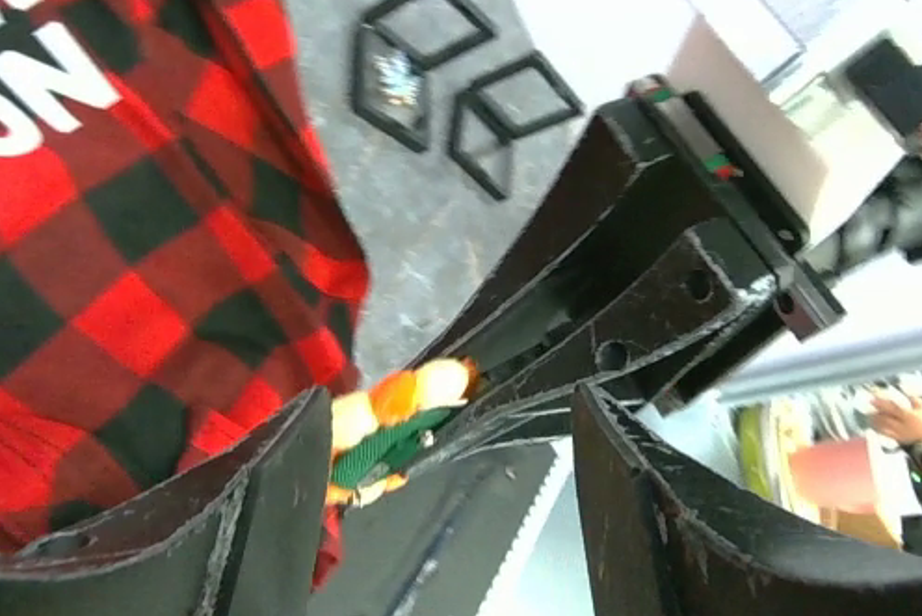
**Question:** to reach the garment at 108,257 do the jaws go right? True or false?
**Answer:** False

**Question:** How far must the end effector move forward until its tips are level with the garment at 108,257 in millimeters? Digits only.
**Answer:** 129

